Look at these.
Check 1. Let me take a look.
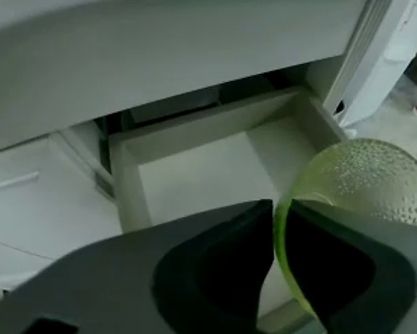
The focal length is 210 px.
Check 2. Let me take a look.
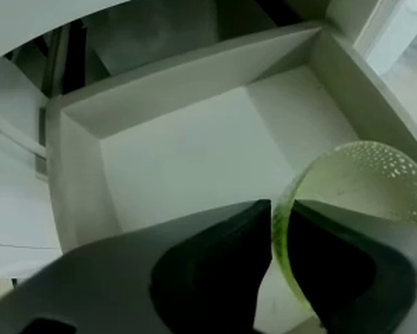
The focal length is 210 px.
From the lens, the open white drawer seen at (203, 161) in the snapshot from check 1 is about 275 mm away.
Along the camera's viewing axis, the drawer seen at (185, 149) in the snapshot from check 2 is 186 mm out.
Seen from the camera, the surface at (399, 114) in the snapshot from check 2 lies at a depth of 119 mm.
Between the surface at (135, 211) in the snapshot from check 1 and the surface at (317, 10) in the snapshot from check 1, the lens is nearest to the surface at (317, 10) in the snapshot from check 1.
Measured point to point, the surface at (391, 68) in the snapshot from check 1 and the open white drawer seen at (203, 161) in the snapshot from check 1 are 824 mm apart.
